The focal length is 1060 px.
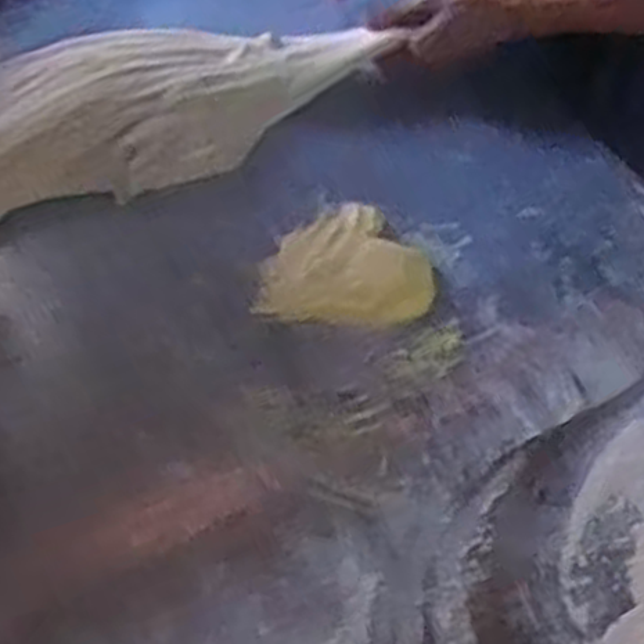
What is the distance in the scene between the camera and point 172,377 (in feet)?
2.431

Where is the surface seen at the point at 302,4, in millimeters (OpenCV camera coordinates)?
(-18, -328, 1127)

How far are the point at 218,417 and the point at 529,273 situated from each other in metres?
0.251

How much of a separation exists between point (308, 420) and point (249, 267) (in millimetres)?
152

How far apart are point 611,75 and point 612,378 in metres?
0.338

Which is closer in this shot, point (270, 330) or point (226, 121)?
point (270, 330)

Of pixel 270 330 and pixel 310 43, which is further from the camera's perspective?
pixel 310 43

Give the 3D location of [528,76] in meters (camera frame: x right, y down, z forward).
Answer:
(0.181, -0.213, 0.926)

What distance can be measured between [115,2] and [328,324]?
505 mm

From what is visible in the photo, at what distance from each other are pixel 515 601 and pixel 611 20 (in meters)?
0.512

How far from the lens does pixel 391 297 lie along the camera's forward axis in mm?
755

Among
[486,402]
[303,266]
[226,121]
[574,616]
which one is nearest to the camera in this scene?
[574,616]

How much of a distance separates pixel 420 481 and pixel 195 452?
150mm

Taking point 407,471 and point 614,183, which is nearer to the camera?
point 407,471

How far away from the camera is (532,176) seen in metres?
0.867

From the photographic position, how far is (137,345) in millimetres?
762

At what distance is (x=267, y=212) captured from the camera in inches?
32.62

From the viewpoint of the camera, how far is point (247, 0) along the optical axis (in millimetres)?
1133

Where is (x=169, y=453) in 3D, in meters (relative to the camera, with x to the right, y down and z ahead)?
(-0.100, 0.087, 0.706)

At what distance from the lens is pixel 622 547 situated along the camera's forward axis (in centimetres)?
64.2

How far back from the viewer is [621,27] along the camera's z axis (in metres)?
0.891

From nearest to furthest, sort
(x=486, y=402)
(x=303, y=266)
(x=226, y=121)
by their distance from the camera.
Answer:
(x=486, y=402), (x=303, y=266), (x=226, y=121)

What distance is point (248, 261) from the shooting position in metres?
0.812
